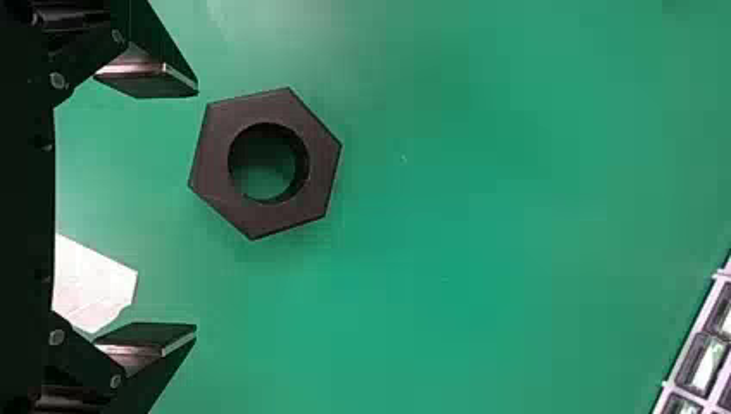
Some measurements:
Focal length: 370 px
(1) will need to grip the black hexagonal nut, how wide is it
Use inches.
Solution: roughly 3.4 inches
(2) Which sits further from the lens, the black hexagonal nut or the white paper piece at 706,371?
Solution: the white paper piece
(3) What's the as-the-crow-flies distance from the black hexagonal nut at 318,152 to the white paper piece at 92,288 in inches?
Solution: roughly 7.2 inches
